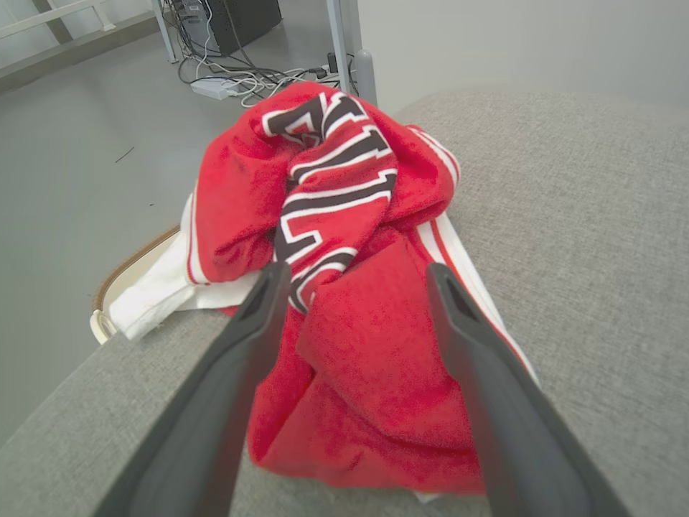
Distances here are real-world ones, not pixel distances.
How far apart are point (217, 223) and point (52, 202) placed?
3.794 feet

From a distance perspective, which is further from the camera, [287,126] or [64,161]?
[64,161]

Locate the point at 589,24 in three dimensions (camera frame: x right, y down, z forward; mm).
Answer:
(335, -321, 434)

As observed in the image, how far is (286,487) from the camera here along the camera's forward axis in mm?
119

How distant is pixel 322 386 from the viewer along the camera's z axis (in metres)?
0.111

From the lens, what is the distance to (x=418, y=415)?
8.9cm

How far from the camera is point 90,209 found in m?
0.938

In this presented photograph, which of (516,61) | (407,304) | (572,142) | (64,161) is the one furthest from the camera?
(64,161)

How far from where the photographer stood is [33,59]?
66.07 inches

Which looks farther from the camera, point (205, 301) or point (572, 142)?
point (572, 142)

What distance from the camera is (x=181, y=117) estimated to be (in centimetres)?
119.5

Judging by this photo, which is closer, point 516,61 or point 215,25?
point 516,61

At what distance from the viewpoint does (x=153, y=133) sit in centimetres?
115.3

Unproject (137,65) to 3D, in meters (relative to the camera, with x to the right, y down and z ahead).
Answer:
(-0.967, -0.904, 1.649)

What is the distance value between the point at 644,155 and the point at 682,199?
43 mm

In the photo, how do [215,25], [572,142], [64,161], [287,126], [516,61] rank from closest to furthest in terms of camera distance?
[287,126] < [572,142] < [516,61] < [64,161] < [215,25]

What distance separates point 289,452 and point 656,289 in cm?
15.0

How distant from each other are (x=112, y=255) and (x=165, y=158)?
369mm

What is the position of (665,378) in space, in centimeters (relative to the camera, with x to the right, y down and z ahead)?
(10.8, 4.1, 10.9)

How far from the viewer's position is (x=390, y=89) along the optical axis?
0.739m

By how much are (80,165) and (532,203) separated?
1.332 meters

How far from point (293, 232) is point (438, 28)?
2.068 feet

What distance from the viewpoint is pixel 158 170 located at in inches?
39.29
